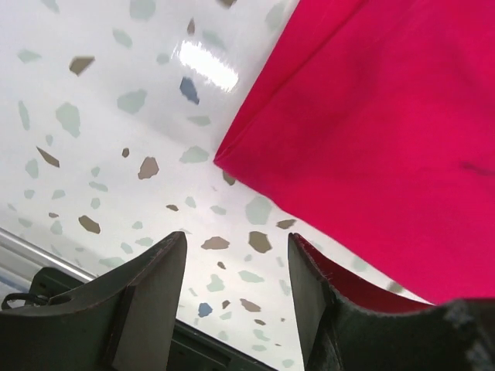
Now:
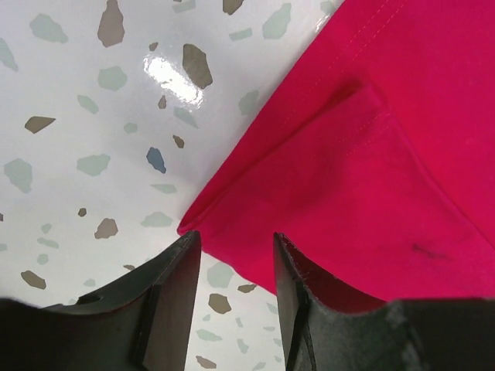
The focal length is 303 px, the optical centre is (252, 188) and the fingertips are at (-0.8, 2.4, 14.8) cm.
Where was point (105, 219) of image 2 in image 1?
[146, 158]
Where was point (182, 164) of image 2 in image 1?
[214, 92]
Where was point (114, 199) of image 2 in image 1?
[153, 136]
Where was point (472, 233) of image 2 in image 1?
out of view
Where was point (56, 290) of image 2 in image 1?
[109, 234]
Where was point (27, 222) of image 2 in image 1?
[79, 167]
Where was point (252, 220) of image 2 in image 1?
[285, 146]
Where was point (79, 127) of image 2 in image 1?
[116, 64]
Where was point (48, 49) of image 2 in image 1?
out of view
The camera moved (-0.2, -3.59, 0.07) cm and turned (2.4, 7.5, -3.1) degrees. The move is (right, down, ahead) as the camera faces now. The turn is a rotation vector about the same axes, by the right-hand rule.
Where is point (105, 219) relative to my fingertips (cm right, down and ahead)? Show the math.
Match in image 1: (146, 158)
Lens distortion: small
With the camera's turn undone = (146, 158) rotated by (-2.4, -7.5, 3.1) degrees = (101, 162)
Disparity in y = 162 - 219 = -57 px
Pixels from centre = 162 - 188 = -26 px
Depth = (focal length × move down - pixels from centre × move ahead) / disparity = (303 × (-3.59) - (-26) × 0.07) / (-57) = (-1087.77 - (-1.82)) / (-57) = -1085.95 / (-57) = 19.1 cm
Right of the camera = (x - centre x) × depth / focal length = (105 - 252) × 19.1 / 303 = -9.3 cm
Down from the camera = (y - centre y) × depth / focal length = (219 - 188) × 19.1 / 303 = 2.0 cm
Offset = (right, down, depth) - fingertips = (-9.3, 2.0, 19.1) - (-0.8, 2.4, 14.8) = (-8.5, -0.4, 4.3) cm
Between the fingers? no
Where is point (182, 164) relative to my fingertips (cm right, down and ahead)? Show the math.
Match in image 1: (214, 92)
Lens distortion: small
With the camera's turn undone = (214, 92) rotated by (-2.4, -7.5, 3.1) degrees = (179, 101)
Disparity in y = 101 - 164 = -63 px
Pixels from centre = 101 - 188 = -87 px
Depth = (focal length × move down - pixels from centre × move ahead) / disparity = (303 × (-3.59) - (-87) × 0.07) / (-63) = (-1087.77 - (-6.09)) / (-63) = -1081.68 / (-63) = 17.2 cm
Right of the camera = (x - centre x) × depth / focal length = (182 - 252) × 17.2 / 303 = -4.0 cm
Down from the camera = (y - centre y) × depth / focal length = (164 - 188) × 17.2 / 303 = -1.4 cm
Offset = (right, down, depth) - fingertips = (-4.0, -1.4, 17.2) - (-0.8, 2.4, 14.8) = (-3.2, -3.8, 2.4) cm
Between the fingers? no
